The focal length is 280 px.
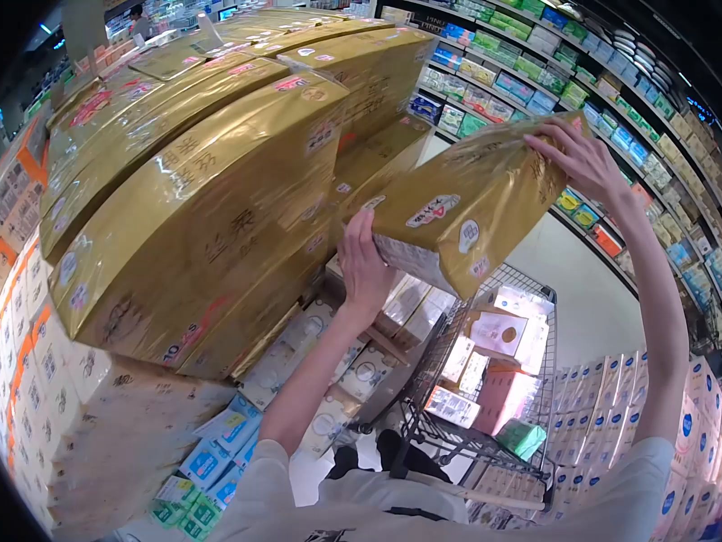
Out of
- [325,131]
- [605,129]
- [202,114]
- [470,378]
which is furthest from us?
[605,129]

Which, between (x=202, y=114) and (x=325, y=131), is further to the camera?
(x=325, y=131)

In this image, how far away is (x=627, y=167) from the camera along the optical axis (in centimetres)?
144.6

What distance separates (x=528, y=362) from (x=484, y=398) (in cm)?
28.5

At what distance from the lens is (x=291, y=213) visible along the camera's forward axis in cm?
40.3

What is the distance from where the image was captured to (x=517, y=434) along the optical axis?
65.2cm

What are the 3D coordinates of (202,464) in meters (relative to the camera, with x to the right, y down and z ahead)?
(-0.462, 0.532, 0.539)

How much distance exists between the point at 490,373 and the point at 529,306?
0.325m

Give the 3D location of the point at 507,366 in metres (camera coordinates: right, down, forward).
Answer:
(0.555, 0.367, 0.911)

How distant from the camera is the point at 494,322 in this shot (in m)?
0.929

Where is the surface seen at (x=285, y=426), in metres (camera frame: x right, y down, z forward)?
(-0.108, 0.211, 0.328)

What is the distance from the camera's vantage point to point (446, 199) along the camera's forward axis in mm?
292

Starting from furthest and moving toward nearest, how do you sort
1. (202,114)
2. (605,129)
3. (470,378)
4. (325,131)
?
(605,129) → (470,378) → (325,131) → (202,114)

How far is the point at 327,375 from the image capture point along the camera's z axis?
0.382 meters

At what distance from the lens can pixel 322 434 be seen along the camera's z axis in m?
0.647

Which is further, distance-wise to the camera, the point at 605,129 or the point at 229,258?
the point at 605,129

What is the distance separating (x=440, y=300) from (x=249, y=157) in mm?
641

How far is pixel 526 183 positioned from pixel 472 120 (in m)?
2.415

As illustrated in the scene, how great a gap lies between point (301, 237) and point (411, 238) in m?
0.269

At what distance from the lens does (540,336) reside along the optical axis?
0.850 meters

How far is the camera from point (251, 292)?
0.456 meters

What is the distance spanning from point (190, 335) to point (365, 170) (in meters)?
0.483
